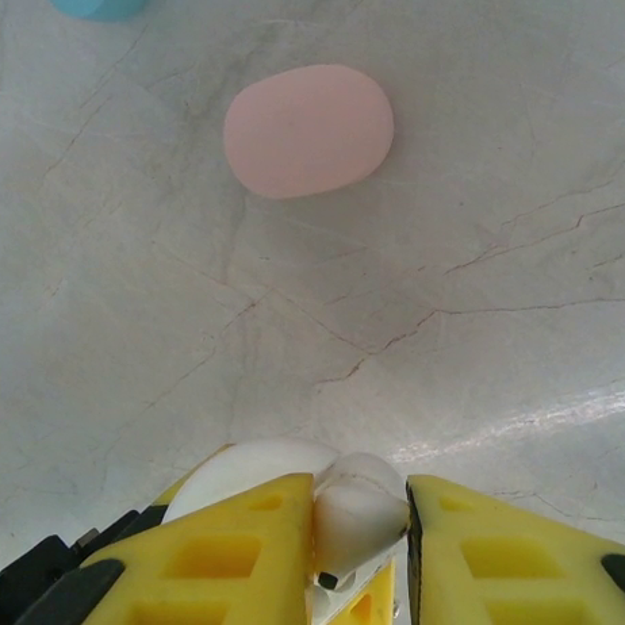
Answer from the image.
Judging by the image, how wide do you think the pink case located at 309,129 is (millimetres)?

40 mm.

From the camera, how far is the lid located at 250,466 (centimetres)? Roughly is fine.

11 cm.

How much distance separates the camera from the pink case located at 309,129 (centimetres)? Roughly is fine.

18 cm.

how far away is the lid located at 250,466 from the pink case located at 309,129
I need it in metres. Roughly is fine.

0.11 m.

